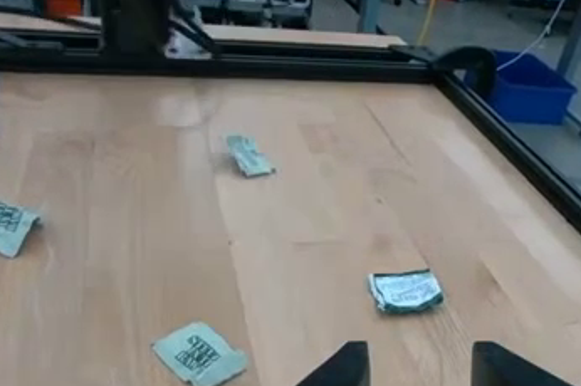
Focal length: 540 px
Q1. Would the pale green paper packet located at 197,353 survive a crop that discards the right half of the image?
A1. Yes.

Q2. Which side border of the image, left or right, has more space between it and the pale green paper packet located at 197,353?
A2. Right.

